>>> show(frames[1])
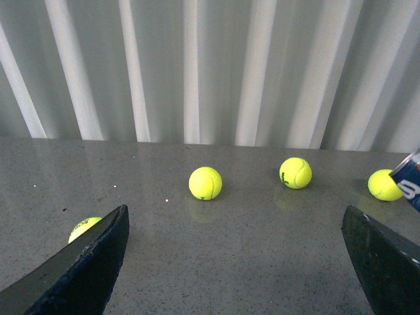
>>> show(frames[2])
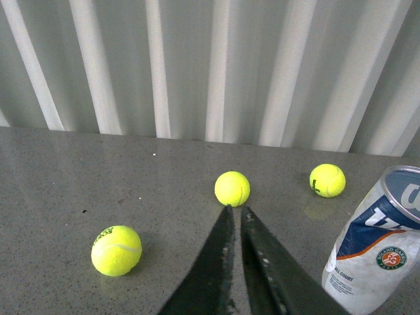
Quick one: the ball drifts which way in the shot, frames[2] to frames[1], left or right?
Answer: right
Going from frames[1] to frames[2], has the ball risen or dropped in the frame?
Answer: dropped
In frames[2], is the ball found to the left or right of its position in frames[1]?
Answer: left
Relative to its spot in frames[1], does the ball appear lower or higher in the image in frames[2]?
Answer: lower
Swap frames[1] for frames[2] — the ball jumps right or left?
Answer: left
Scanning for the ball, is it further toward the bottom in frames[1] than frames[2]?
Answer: no
